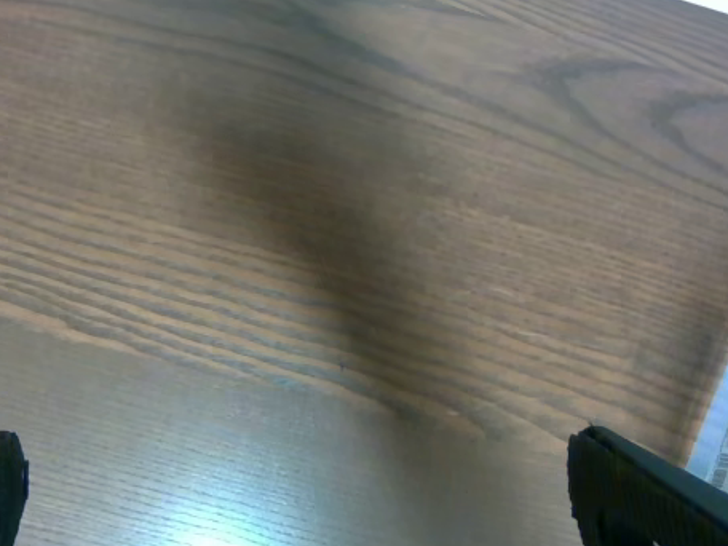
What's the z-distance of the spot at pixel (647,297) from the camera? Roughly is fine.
The spot at pixel (647,297) is at a depth of 0.37 m.
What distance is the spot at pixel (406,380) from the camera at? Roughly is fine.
Along the camera's viewing axis, the spot at pixel (406,380) is 0.33 m out.
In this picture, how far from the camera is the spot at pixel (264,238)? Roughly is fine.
The scene depth at the spot at pixel (264,238) is 0.32 m.
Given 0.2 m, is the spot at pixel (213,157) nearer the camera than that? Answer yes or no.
No
